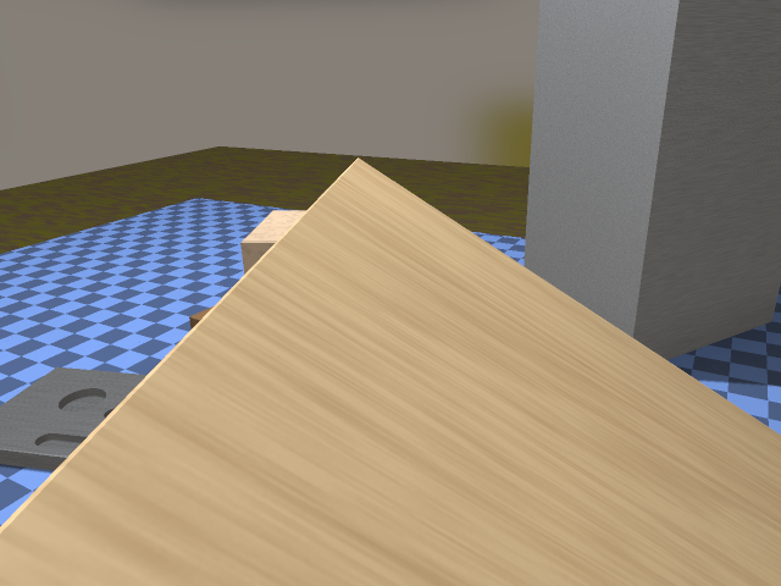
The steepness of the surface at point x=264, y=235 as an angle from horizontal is 1 degree.
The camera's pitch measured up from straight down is 68 degrees.
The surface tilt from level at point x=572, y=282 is 90 degrees.
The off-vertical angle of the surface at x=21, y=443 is 90 degrees.
